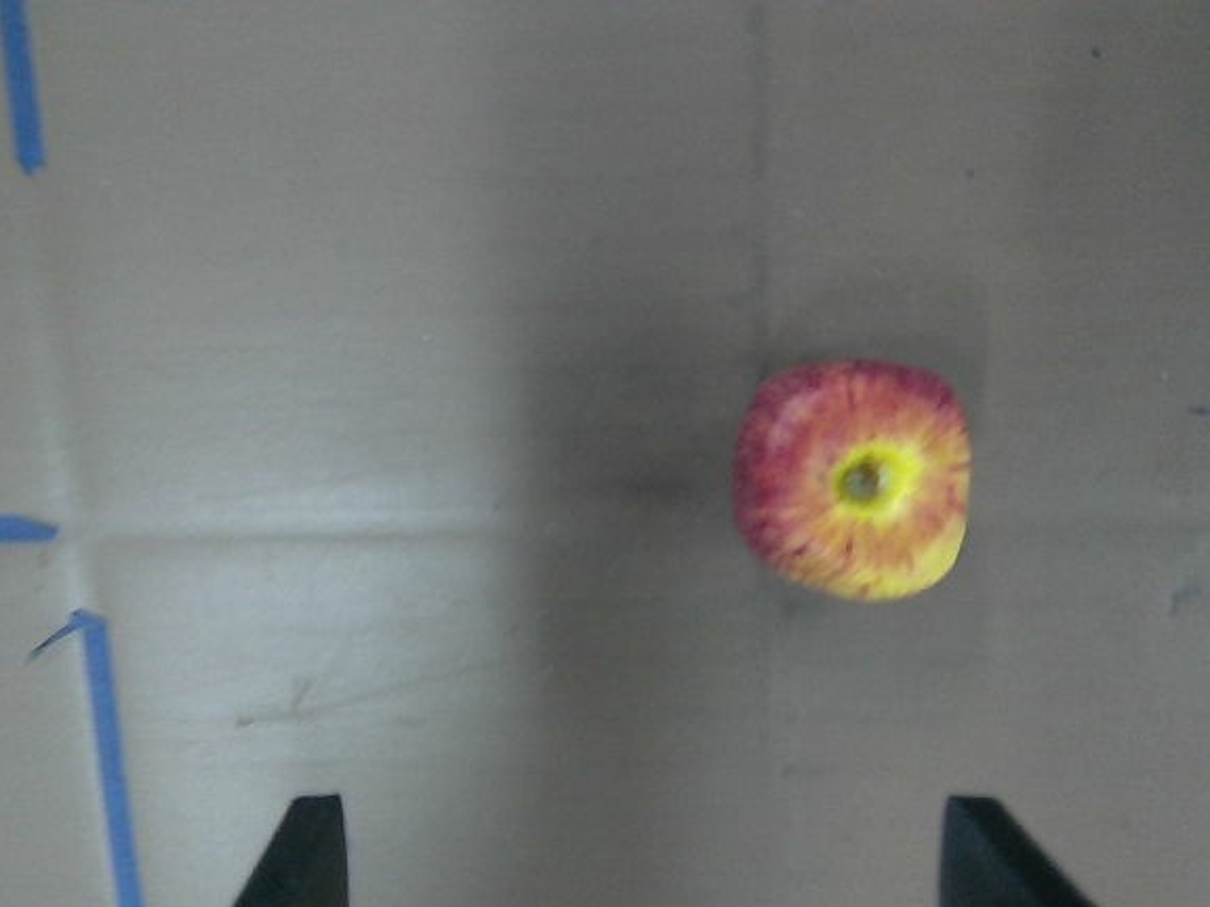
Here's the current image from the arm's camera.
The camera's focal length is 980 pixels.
Q1. Camera-to-apple range?
A1. It's 0.269 meters away.

Q2. narrower than 0.096 meters, the apple?
A2. yes

